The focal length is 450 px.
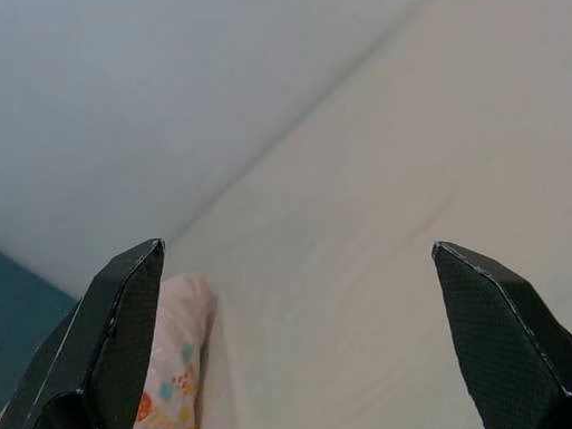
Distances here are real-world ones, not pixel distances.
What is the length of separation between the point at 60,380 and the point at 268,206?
0.696 metres

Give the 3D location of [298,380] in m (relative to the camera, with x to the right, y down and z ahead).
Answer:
(0.011, 0.153, 0.423)

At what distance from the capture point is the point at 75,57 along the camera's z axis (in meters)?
0.827

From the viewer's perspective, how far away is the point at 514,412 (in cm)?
8.1

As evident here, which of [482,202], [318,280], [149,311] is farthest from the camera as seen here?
[318,280]

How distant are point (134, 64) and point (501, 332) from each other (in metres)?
0.885

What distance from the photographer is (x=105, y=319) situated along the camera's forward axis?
7.5cm

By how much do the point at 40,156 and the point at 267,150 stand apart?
1.496ft

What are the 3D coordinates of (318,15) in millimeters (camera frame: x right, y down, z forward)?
(63, -386, 861)

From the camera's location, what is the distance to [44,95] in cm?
84.0

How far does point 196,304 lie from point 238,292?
0.060m

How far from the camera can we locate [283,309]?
1.722 ft

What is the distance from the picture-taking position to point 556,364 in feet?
0.238

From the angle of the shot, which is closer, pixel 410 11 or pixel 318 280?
pixel 318 280

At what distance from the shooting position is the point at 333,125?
794 mm

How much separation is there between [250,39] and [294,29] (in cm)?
8.9

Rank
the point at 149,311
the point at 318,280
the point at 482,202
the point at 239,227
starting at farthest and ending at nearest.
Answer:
1. the point at 239,227
2. the point at 318,280
3. the point at 482,202
4. the point at 149,311

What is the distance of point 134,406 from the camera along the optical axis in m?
0.086

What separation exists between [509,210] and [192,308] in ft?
1.324

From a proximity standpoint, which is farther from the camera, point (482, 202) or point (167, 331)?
point (167, 331)

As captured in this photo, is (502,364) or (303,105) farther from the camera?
(303,105)

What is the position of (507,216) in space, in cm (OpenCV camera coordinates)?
(17.6, 0.2, 36.6)

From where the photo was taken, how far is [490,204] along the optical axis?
39.1 centimetres
